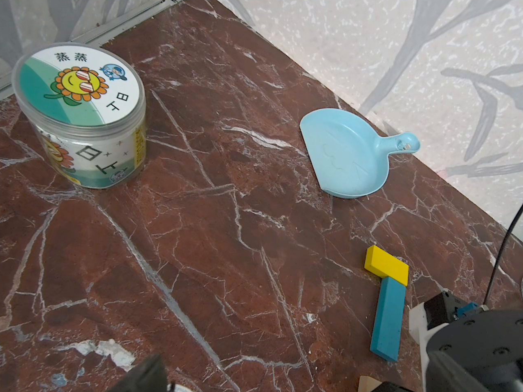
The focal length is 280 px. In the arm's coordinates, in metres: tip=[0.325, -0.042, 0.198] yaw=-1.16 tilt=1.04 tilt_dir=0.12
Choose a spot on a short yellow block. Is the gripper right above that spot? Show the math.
Short yellow block: pixel (386, 258)
Spot straight below the gripper: (202, 373)
Gap right in the image ≈ 0.217 m
Gap up in the image ≈ 0.126 m
Image right, in the arm's axes = (cos(yaw), sin(yaw)) = (cos(-1.16), sin(-1.16)) = (0.399, -0.917)
Image up, in the arm's axes = (-sin(yaw), cos(yaw)) = (0.917, 0.399)
Move = gap right * image right + gap up * image up = 0.217 * (0.399, -0.917) + 0.126 * (0.917, 0.399) = (0.202, -0.149) m
Target = tip + move = (0.325, -0.042) + (0.202, -0.149) = (0.527, -0.191) m
Distance to move = sqrt(0.202^2 + (-0.149)^2) = 0.251 m
Lined up (within 0.02 m)? 0.251 >= 0.02, so no
